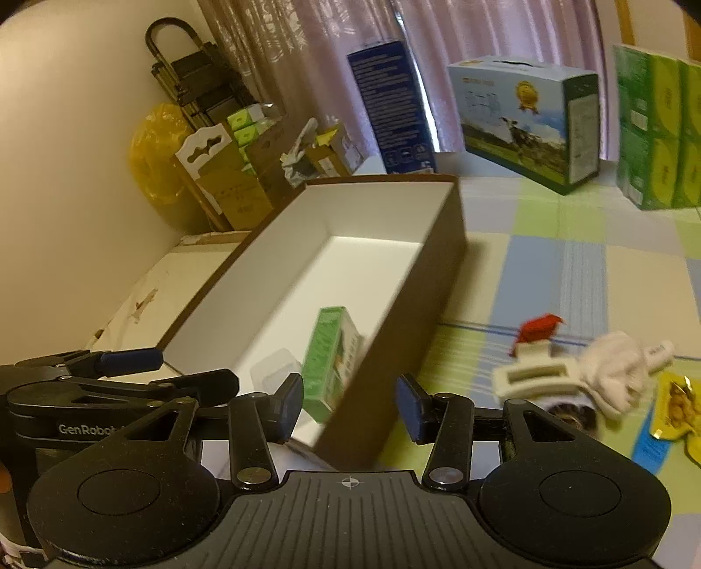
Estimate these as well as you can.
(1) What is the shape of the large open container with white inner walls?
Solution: The container is a rectangular box with an open top.
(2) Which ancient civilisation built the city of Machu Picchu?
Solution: The Inca civilisation
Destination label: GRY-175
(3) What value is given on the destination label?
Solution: The destination label gives the value GRY-175.
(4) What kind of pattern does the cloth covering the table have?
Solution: The cloth has a checked pattern.
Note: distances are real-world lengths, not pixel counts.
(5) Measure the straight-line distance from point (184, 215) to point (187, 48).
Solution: ~1.043 m.
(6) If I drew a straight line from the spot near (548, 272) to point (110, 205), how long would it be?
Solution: ~1.708 m.
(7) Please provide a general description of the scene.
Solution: A black gripper is positioned in front of a large open box that holds a small green and white carton and a clear plastic item. Several small objects, including a red one and a yellow packet, lie to the right of the box. Further cartons stand in the background near light-coloured curtains.
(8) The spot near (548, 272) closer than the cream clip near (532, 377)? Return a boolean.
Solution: False
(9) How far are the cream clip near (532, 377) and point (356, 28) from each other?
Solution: ~1.592 m.
